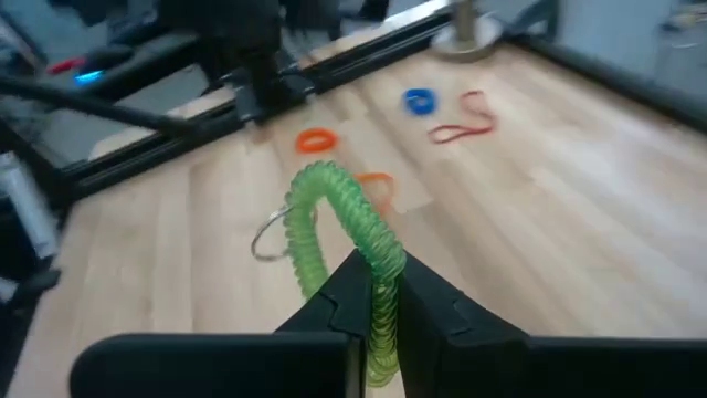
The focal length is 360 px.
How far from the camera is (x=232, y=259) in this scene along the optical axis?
39.3 centimetres

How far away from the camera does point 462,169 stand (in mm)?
394

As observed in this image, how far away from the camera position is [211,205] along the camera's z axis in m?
0.466

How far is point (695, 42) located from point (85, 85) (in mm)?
2443

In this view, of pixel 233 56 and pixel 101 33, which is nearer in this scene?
pixel 233 56

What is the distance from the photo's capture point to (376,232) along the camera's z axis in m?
0.092

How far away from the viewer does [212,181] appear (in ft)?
1.649

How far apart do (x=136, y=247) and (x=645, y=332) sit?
51.8cm

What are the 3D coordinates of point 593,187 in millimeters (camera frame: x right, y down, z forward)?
(230, -13, 335)

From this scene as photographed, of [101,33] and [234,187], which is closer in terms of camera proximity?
[234,187]

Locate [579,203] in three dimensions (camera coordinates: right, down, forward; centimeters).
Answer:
(21.1, 0.3, 32.7)

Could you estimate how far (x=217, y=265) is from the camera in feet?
1.287

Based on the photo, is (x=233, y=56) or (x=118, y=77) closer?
(x=233, y=56)

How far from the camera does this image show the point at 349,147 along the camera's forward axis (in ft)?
1.551

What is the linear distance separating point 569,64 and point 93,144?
2.669ft

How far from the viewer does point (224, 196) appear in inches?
18.57

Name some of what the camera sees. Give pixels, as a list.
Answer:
- small metal ring (268, 239)
- green spiral coil (344, 216)

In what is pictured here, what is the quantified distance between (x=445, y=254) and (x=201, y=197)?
0.334 metres
